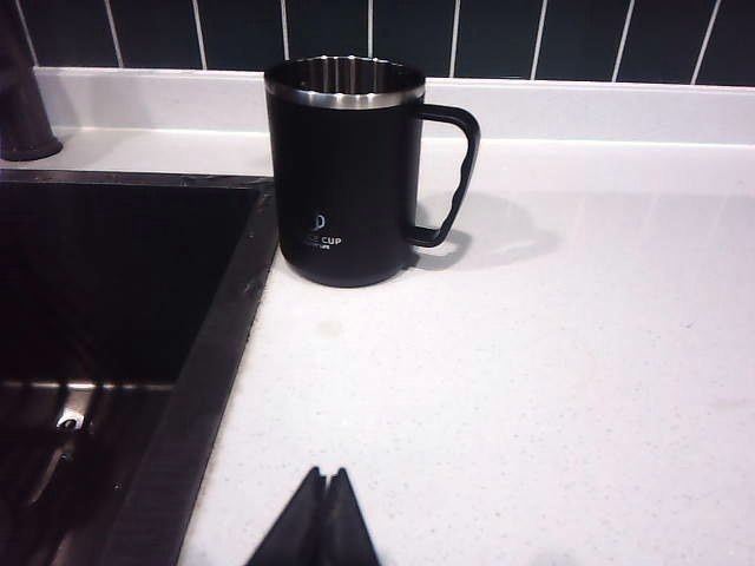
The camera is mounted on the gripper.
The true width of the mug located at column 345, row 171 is 106 millimeters.
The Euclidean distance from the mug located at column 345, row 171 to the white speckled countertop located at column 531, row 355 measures 130 millimeters.
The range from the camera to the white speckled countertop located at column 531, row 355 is 268 millimeters.
